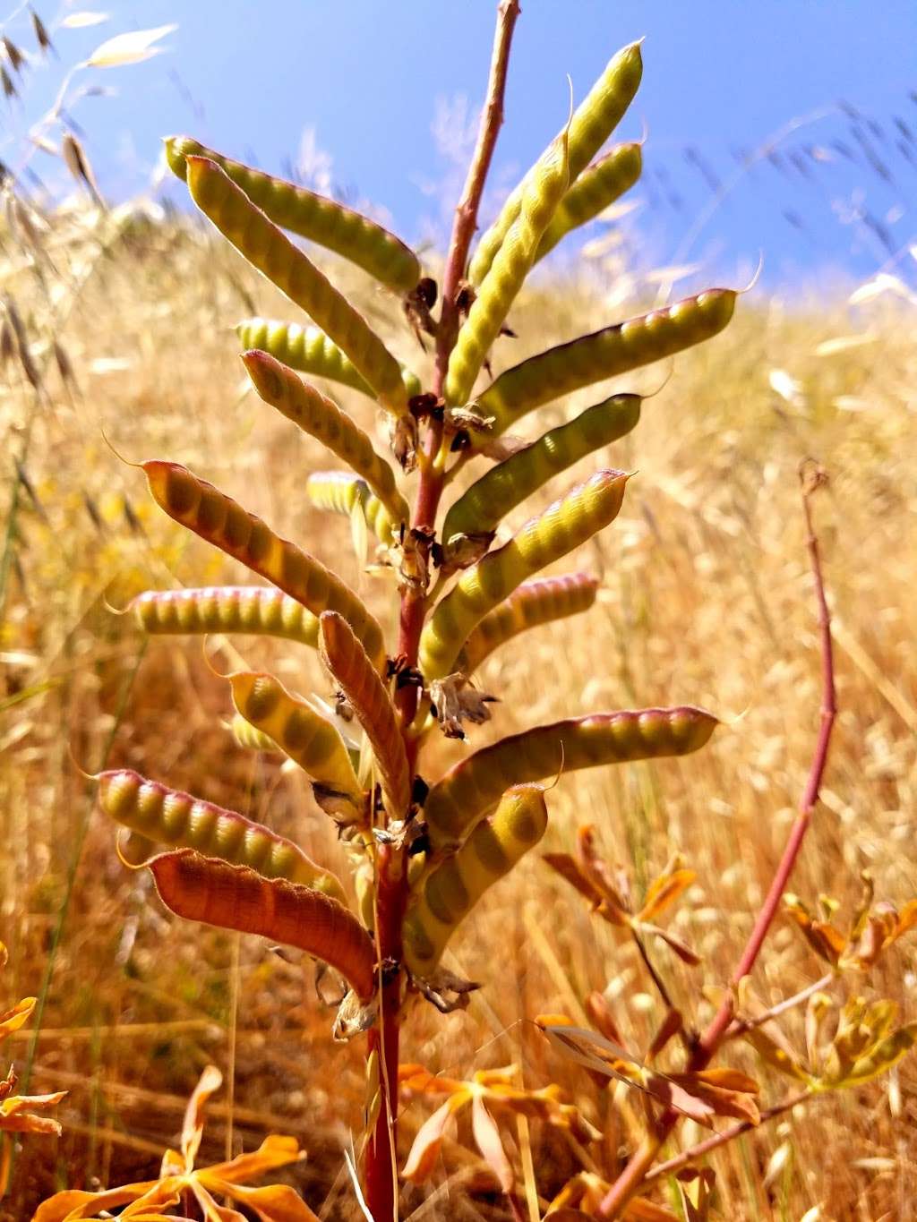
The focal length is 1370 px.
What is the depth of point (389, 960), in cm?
22.1
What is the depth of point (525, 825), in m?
0.208
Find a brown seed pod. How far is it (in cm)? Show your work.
Position in the image: (267, 911)
Opposite edges: (149, 863), (374, 958)
Span in pixels = √((374 − 149)² + (958 − 863)²) = 244 px
Real span ≈ 3.5 cm
Distance from the camera = focal length × real span / span in pixels = 1370 × 3.5 / 244 = 19.7 cm
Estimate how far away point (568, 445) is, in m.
0.229
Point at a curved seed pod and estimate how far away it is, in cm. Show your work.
Position in the image: (555, 756)
Opposite edges: (424, 807), (705, 710)
Span in pixels = √((705 − 424)² + (807 − 710)²) = 297 px
Real span ≈ 5.0 cm
Distance from the camera = focal length × real span / span in pixels = 1370 × 5.0 / 297 = 23.1 cm
